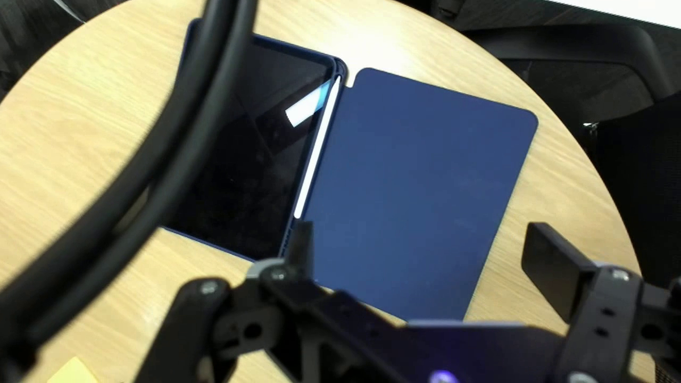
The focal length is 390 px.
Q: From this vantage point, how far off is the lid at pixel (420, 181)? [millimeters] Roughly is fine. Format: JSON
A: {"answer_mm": 424}
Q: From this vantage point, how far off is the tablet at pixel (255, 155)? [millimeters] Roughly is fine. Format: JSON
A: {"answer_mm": 451}
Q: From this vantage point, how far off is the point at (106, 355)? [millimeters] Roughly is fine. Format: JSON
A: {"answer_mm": 527}
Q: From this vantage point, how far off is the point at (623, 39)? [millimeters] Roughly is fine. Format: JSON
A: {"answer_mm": 463}
